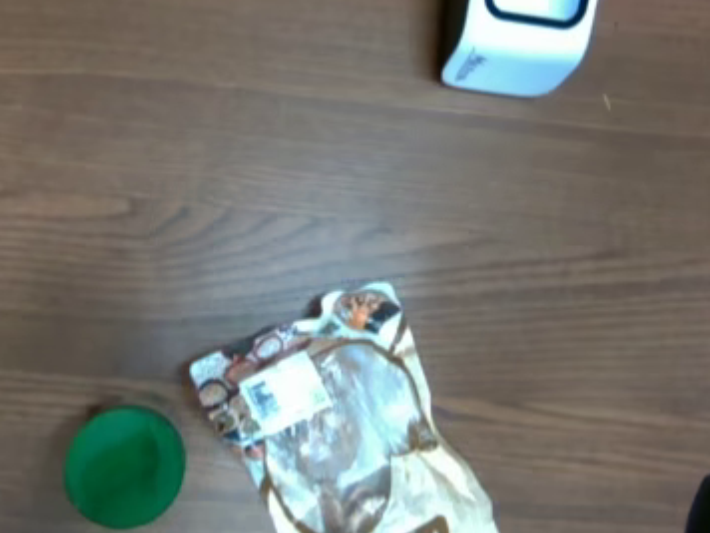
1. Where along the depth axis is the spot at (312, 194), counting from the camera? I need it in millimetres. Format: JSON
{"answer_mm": 469}
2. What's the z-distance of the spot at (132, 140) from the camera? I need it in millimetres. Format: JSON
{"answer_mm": 442}
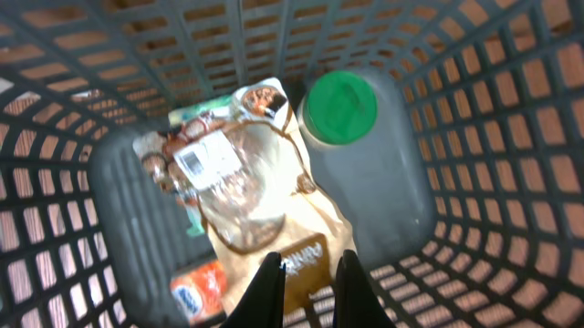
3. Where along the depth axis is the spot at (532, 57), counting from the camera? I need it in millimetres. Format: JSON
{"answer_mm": 199}
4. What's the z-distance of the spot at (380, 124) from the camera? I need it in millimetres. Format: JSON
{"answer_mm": 357}
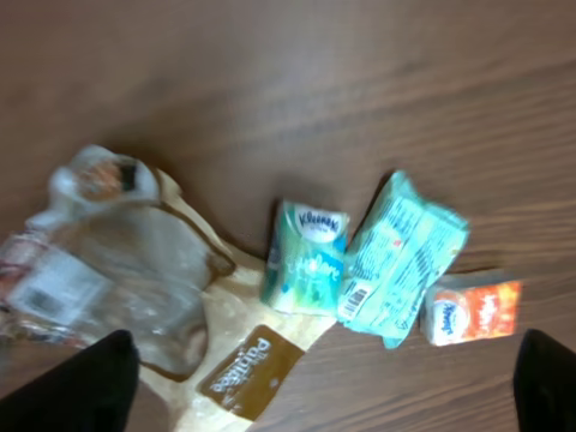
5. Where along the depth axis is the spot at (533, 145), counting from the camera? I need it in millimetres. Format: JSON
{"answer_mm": 309}
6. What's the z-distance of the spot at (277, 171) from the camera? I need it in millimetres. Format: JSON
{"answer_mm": 289}
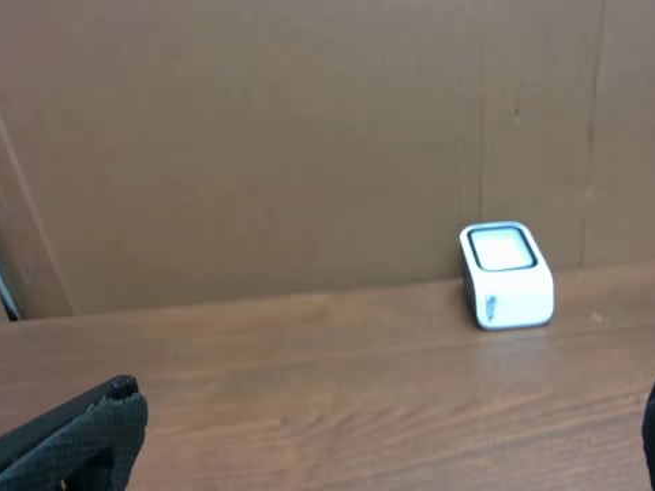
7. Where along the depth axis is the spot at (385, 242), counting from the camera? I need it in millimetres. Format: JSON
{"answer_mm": 642}
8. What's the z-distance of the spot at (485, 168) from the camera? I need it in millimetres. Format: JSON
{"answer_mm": 585}
